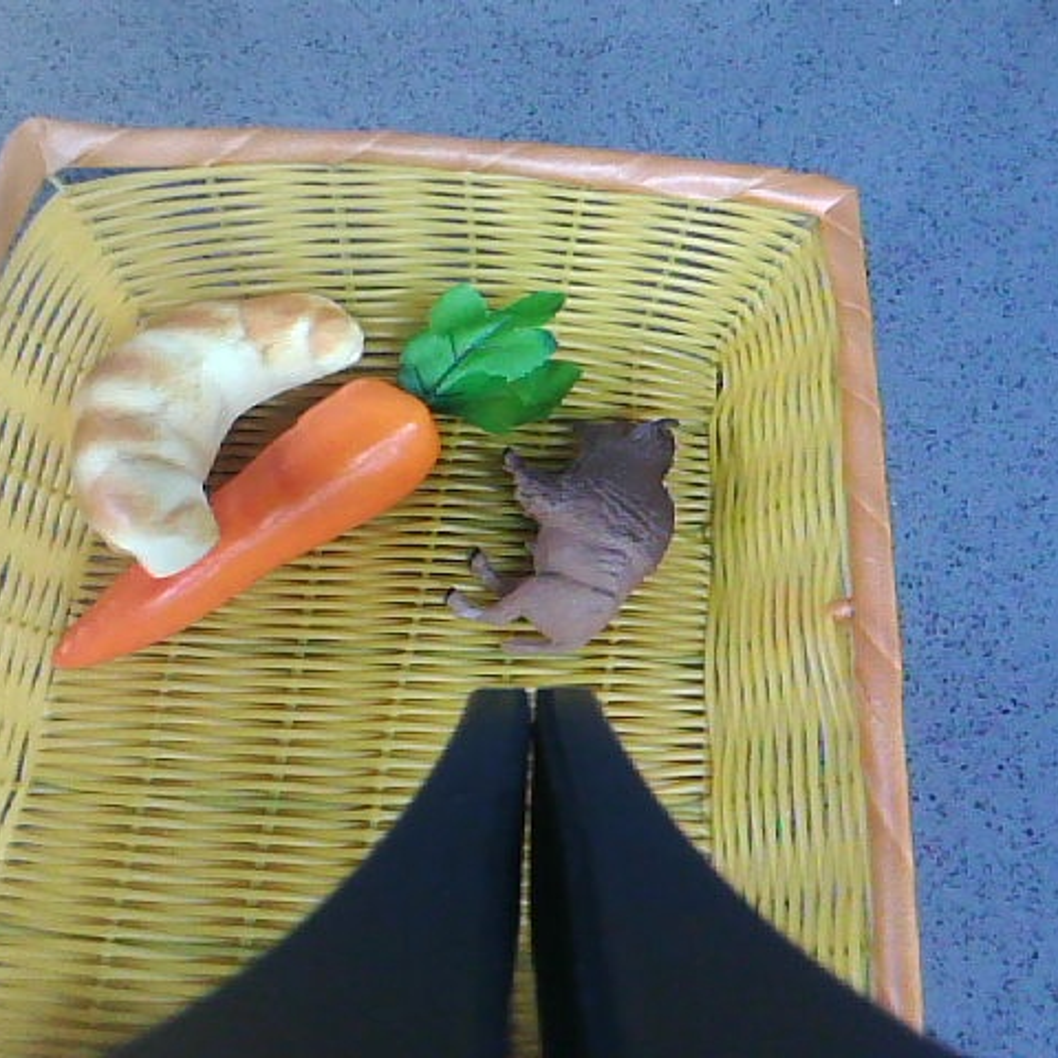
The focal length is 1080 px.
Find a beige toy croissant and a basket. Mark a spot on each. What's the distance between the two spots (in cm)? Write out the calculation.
Beige toy croissant: at (164, 397), depth ≈ 34.0 cm
Basket: at (69, 849), depth ≈ 33.5 cm
Gap in the image plane ≈ 14.1 cm
Depth gap = 34.0 - 33.5 = 0.5 cm
Distance = √(gap in the image plane² + depth gap²) = √(14.1² + 0.5²) = 14.1 cm
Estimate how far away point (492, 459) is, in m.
0.390
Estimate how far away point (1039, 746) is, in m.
0.371
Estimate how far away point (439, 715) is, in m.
0.357
